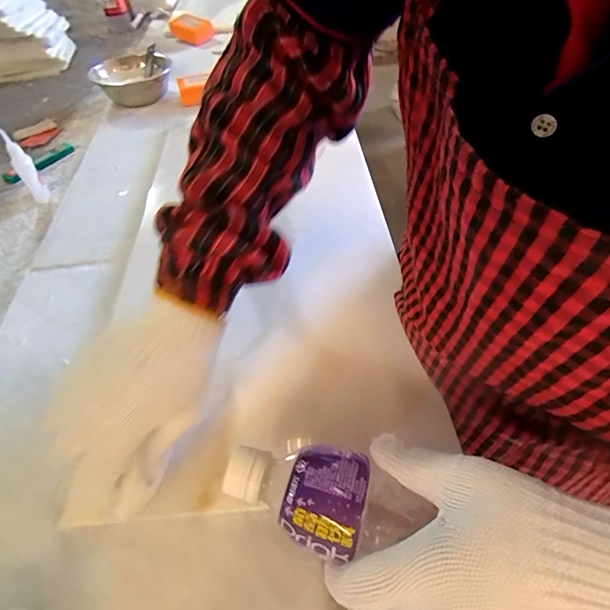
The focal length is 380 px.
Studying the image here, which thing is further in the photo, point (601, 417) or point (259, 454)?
point (259, 454)

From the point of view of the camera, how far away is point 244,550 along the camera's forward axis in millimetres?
265

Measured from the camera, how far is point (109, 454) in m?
0.25

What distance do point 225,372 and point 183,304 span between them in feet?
0.33

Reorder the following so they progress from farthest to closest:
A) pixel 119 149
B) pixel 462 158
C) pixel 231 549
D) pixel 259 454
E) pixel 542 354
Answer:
pixel 119 149, pixel 231 549, pixel 259 454, pixel 542 354, pixel 462 158

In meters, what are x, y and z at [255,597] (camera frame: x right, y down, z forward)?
(-0.032, 0.191, 0.249)

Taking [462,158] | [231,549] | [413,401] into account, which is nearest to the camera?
[462,158]

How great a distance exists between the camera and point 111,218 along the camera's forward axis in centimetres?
51.2

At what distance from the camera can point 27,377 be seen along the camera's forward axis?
0.36 meters

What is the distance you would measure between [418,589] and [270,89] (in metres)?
0.30

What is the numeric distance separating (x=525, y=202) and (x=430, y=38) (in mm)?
97

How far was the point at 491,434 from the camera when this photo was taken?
11.92 inches

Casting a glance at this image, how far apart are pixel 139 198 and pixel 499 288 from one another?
1.671ft

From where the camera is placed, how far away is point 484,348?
205mm

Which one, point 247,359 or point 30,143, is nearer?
point 247,359

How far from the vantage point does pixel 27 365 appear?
0.37m

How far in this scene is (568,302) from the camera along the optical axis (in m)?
0.14

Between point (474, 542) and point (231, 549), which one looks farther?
point (231, 549)

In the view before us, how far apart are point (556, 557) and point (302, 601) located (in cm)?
16.1

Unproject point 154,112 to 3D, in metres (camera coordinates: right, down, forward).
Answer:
(-0.275, -0.352, 0.699)

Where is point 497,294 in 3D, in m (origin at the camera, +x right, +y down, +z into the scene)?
(0.086, -0.005, 0.171)

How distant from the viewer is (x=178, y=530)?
0.28m

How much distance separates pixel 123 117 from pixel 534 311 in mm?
763
